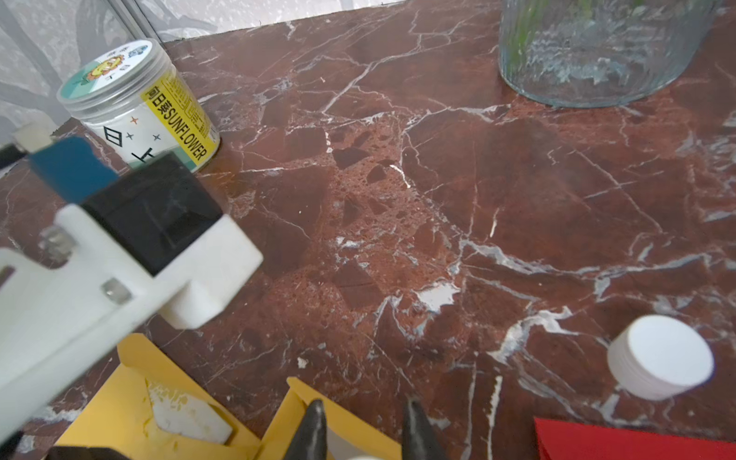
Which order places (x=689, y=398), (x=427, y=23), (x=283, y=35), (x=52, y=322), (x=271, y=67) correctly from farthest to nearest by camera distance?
(x=283, y=35) > (x=271, y=67) > (x=427, y=23) > (x=689, y=398) > (x=52, y=322)

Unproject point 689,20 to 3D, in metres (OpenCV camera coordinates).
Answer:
(0.184, -0.112, 0.185)

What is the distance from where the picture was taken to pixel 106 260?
0.080 meters

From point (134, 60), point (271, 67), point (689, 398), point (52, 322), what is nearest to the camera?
point (52, 322)

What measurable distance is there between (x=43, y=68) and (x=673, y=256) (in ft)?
2.390

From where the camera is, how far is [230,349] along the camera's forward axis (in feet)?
0.578

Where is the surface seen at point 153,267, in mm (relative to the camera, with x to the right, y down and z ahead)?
(-59, 10, 85)

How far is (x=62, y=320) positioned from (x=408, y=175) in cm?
18.8

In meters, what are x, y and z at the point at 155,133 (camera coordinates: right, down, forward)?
(-0.171, -0.072, 0.251)

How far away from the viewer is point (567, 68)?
208 mm

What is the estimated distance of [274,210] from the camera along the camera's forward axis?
233 mm

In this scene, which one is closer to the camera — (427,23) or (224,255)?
(224,255)

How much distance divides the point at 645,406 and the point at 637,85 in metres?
0.181

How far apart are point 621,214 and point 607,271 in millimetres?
35

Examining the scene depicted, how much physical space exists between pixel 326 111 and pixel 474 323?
222 mm

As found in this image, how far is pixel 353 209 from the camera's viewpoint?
8.51 inches

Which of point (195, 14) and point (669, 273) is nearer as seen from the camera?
point (669, 273)

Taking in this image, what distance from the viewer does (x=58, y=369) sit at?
71 millimetres

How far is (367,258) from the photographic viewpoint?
0.622 feet

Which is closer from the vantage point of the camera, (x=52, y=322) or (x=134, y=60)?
(x=52, y=322)

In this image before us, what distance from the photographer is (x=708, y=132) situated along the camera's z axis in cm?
18.7

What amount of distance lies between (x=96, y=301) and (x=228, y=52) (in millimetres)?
451

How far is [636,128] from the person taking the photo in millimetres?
200
